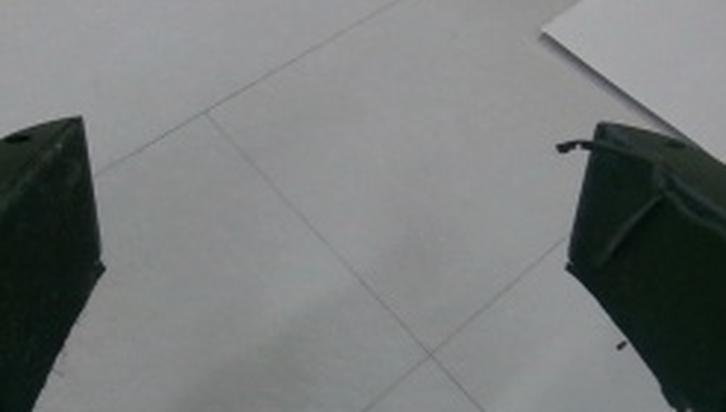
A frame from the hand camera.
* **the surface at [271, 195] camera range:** 17 cm
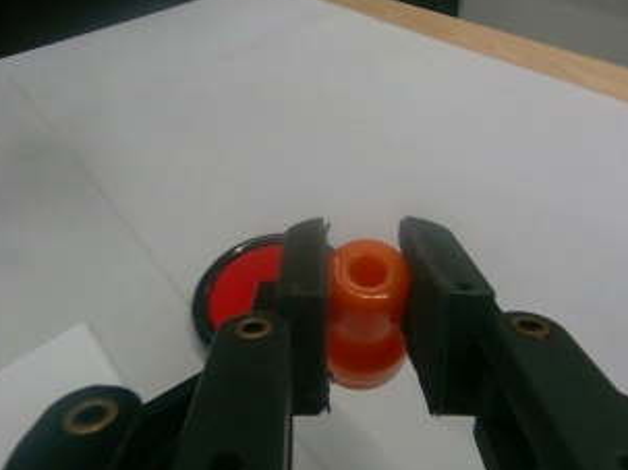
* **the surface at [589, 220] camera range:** 22 cm
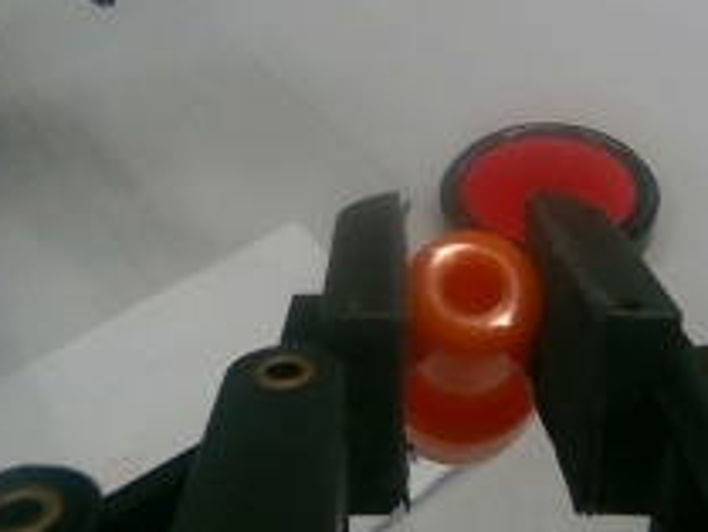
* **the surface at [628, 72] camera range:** 29 cm
